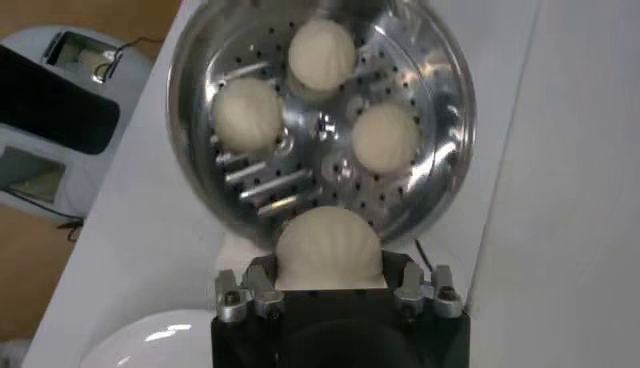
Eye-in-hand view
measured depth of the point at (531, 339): 54.1 cm
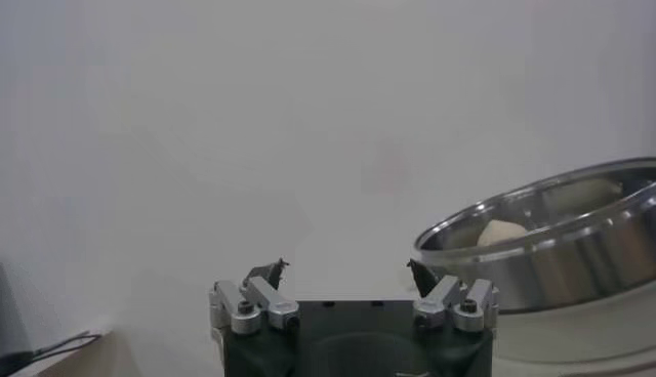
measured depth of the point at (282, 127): 68.7 cm
